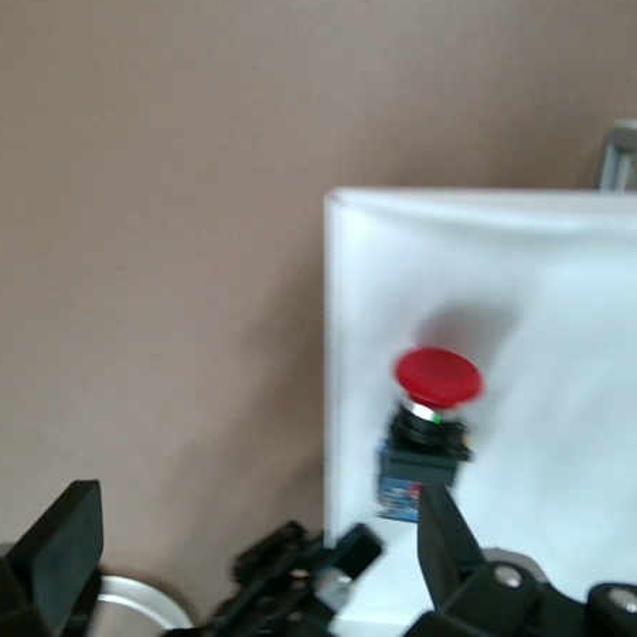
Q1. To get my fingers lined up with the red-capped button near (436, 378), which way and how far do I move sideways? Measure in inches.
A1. Around 2.8 inches to the right.

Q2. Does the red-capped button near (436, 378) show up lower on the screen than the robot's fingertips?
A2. No.

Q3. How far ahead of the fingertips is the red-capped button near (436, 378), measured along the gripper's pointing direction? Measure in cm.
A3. About 7.5 centimeters, forward only.

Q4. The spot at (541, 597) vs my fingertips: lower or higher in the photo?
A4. In the photo, the spot at (541, 597) appears lower than the fingertips.

